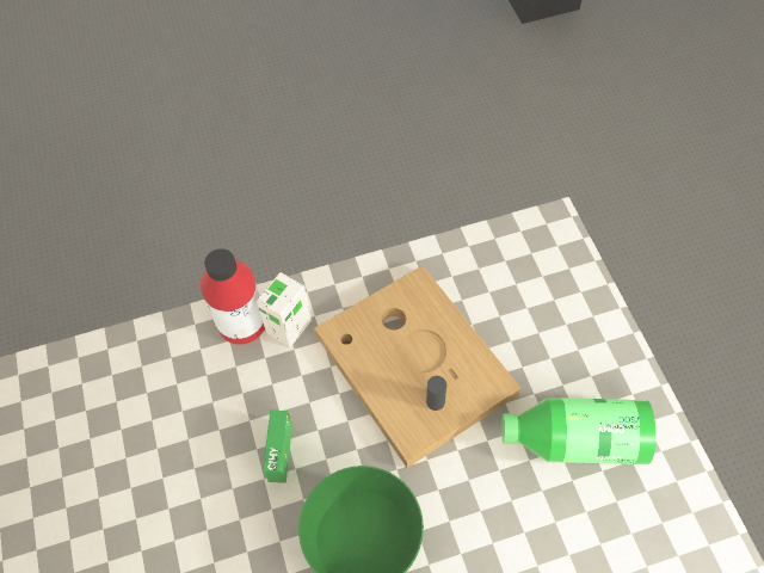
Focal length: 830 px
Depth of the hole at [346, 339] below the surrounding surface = 0.018 m
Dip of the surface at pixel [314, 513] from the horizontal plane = 72°
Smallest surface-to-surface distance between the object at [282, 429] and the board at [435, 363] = 0.074 m
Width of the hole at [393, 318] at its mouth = 0.027 m
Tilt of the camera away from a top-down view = 30°
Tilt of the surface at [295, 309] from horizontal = 90°
